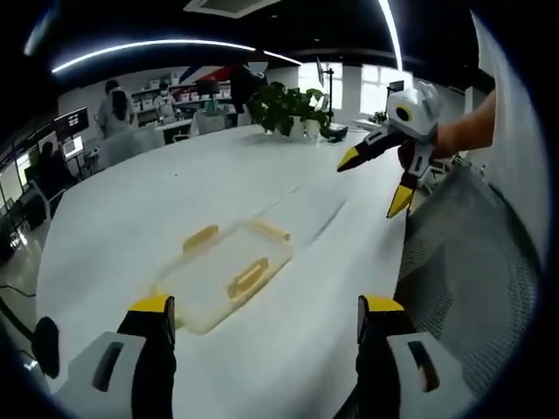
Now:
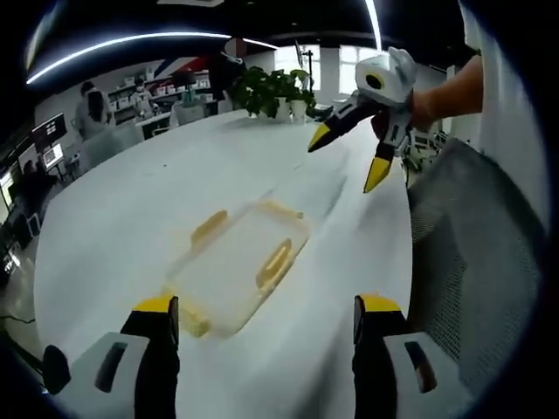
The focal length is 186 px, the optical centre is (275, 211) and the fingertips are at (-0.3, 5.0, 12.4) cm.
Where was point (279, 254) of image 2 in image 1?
[252, 271]
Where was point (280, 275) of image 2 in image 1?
[254, 289]
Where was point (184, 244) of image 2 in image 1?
[177, 250]
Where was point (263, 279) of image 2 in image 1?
[235, 290]
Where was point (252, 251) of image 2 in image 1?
[235, 265]
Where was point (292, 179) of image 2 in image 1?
[289, 200]
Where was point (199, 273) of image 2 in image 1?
[185, 277]
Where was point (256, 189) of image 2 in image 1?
[254, 207]
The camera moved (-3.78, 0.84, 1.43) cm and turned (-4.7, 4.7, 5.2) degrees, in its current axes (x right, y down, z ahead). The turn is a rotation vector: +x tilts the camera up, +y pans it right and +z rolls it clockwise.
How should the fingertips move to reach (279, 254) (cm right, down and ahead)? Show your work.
In image 1: (252, 271)
Lens distortion: small
Corrected for the turn = (252, 271) rotated by (4.7, -4.7, -5.2) degrees = (242, 258)
Shift in x = 242 - 279 = -37 px
Pixels from centre = 242 - 275 = -33 px
Depth = (focal length * move right - pixels from centre * move ahead) / shift = (186 * (-3.78) - (-33) * 1.43) / (-37) = (-703.08 - (-47.19)) / (-37) = -655.89 / (-37) = 17.7 cm
Right of the camera = (x - centre x) * depth / focal length = (279 - 275) * 17.7 / 186 = 0.4 cm
Down from the camera = (y - centre y) * depth / focal length = (254 - 211) * 17.7 / 186 = 4.1 cm
From the fingertips = (right, down, depth) - fingertips = (0.4, 4.1, 17.7) - (-0.3, 5.0, 12.4) = (0.7, -0.9, 5.3) cm
Would closing now pinch that exact spot? no
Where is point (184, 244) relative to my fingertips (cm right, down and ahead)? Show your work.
In image 1: (177, 250)
Lens distortion: too large to triangulate
Depth ~ 22.4 cm
Right of the camera ~ -12.1 cm
Down from the camera ~ 4.4 cm
From the fingertips = (right, down, depth) - fingertips = (-12.1, 4.4, 22.4) - (-0.3, 5.0, 12.4) = (-11.8, -0.6, 10.0) cm
Would closing now pinch that exact spot? no
